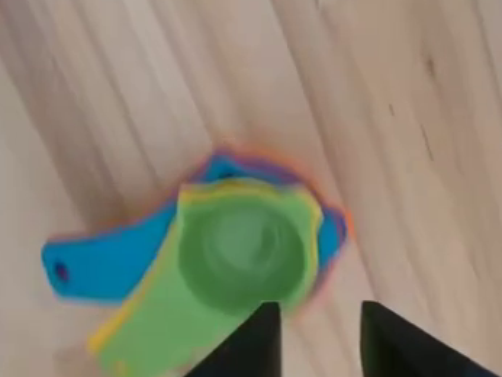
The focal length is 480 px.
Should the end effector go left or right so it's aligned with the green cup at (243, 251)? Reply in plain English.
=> Aligning the TCP with the green cup at (243, 251) requires a shift to the left.
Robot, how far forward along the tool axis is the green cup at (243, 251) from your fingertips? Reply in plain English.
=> Moving straight along its axis, the tool tip reaches the level of the green cup at (243, 251) after 9.7 centimetres.
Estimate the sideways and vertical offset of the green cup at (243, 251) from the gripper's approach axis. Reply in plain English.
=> The in-plane displacement from the gripper axis to the green cup at (243, 251) amounts to 2.7 centimetres left and 2.3 centimetres down.
